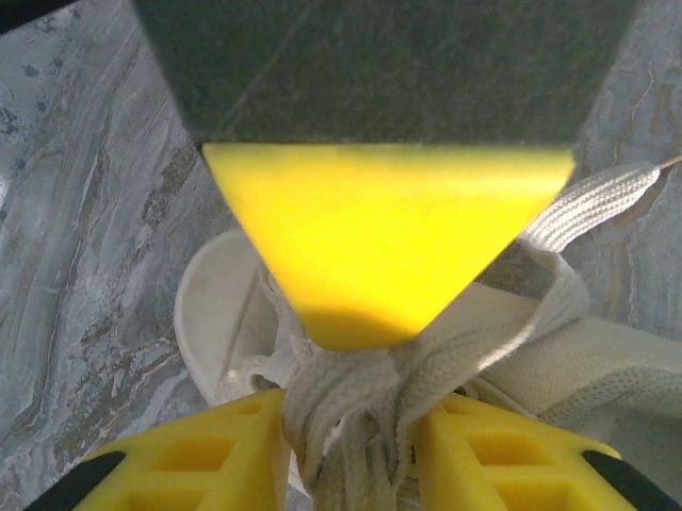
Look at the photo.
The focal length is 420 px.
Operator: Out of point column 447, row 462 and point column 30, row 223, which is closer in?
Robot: point column 447, row 462
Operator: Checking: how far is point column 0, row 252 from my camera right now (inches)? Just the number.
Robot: 14.0
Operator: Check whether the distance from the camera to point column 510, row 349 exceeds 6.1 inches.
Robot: no
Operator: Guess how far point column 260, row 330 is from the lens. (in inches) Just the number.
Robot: 6.1
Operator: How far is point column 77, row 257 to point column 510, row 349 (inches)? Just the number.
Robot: 12.6
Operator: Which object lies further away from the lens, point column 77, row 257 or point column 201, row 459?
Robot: point column 77, row 257
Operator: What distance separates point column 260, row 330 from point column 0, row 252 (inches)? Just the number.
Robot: 13.1
